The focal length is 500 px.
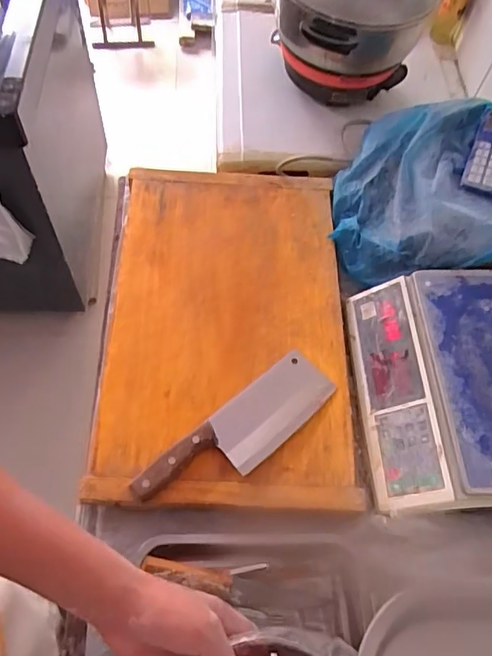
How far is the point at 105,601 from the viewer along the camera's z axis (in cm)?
38.9

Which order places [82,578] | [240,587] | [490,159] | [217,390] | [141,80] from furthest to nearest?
1. [141,80]
2. [490,159]
3. [217,390]
4. [240,587]
5. [82,578]

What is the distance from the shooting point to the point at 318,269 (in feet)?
2.74

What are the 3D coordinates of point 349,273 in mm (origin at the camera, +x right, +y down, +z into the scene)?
(174, -91, 856)

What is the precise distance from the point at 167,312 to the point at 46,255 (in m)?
0.77

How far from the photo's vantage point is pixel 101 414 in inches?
26.50

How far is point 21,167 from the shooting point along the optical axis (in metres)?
1.04

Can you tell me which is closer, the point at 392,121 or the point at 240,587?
the point at 240,587

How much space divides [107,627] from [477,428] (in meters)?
0.49

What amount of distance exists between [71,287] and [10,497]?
117.6 cm

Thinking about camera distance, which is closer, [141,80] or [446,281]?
[446,281]

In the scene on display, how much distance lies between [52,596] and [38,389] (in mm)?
1455

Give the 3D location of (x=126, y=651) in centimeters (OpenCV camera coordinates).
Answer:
(-10.1, 27.1, 40.3)

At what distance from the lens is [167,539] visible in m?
0.60

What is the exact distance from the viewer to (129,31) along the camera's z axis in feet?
8.03

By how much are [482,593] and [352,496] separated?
1.126ft

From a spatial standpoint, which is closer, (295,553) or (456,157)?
(295,553)

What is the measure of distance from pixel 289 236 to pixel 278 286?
10.4 cm

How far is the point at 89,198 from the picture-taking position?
6.180 ft

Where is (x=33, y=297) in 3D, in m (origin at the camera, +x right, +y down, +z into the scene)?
(-0.655, -0.093, 1.504)

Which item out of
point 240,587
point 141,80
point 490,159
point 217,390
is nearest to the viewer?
point 240,587

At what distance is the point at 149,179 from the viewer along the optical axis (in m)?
0.89

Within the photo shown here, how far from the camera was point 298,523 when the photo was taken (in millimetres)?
641
